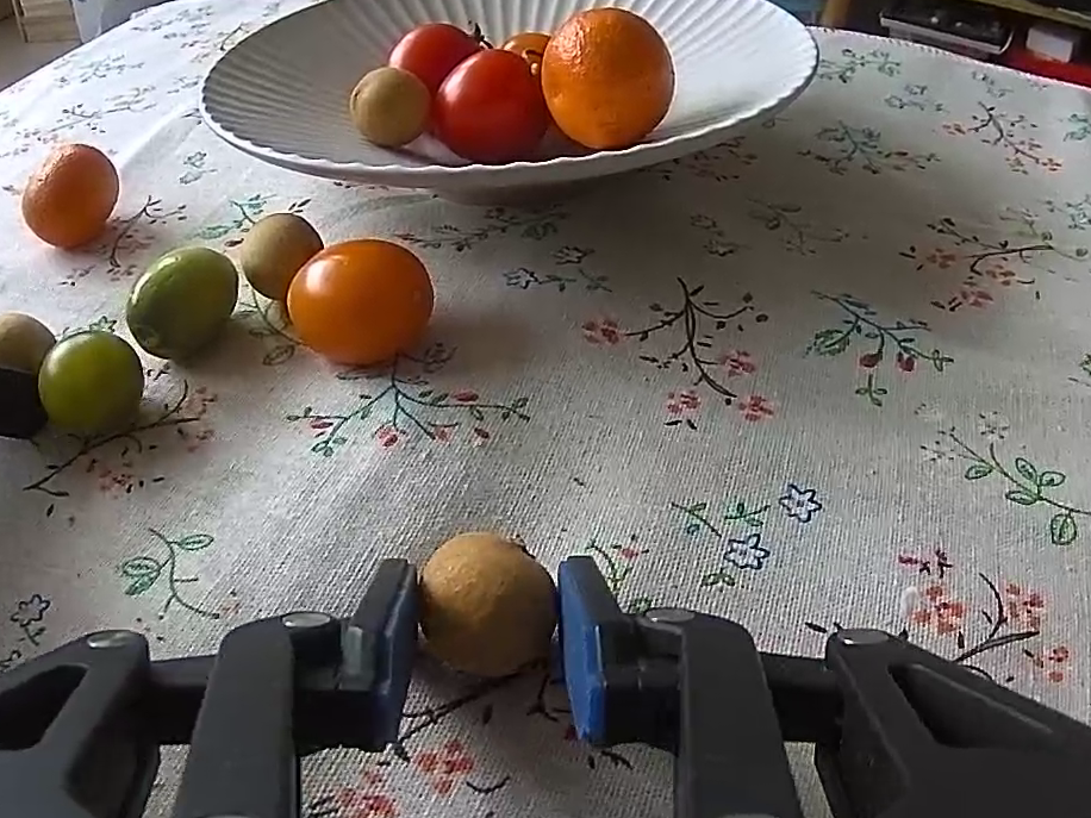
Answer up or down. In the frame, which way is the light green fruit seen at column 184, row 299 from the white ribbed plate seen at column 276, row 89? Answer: down
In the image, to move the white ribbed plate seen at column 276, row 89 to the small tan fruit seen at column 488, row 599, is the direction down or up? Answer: down
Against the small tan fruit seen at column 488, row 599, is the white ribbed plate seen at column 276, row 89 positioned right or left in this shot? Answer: left
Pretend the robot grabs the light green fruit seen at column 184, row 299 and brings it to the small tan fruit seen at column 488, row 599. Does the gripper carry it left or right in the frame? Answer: right
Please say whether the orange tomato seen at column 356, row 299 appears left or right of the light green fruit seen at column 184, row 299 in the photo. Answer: right
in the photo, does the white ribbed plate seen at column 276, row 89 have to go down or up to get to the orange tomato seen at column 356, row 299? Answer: down
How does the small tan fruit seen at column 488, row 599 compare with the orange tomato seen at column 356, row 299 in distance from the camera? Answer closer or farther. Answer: closer
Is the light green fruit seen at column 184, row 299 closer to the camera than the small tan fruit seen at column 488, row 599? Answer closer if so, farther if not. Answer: farther
